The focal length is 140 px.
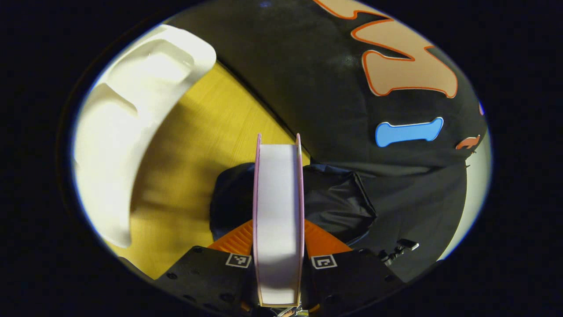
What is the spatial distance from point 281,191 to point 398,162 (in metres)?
0.37

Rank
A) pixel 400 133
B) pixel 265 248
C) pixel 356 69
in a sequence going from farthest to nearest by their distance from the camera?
1. pixel 400 133
2. pixel 356 69
3. pixel 265 248

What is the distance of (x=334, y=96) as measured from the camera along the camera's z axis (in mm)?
200

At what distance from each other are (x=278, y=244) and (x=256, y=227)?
0.066ft

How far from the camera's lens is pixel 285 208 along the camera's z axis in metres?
0.09

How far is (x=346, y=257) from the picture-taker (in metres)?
0.06

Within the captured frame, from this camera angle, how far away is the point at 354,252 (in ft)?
0.20

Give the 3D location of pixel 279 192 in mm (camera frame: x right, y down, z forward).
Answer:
(-2, 26, 97)

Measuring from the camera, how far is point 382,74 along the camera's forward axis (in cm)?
13.2

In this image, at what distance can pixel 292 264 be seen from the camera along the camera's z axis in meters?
0.07

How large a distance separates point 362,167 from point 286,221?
33.5cm

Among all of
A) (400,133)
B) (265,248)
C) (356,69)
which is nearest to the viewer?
(265,248)

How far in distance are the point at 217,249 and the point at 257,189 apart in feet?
0.19

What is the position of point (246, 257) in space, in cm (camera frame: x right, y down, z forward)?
(-2.0, 6.4, 6.1)

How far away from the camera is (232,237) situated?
8.8cm

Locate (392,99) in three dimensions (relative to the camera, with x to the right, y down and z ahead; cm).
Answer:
(18.6, -11.6, 16.1)

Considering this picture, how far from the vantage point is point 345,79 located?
0.554 feet

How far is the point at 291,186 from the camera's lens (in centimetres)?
9.9

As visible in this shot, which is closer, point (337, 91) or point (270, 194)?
point (270, 194)

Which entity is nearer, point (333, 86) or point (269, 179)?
point (269, 179)

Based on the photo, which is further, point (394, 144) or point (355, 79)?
point (394, 144)

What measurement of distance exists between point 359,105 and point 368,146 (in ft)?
0.40

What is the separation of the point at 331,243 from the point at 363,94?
0.23 metres
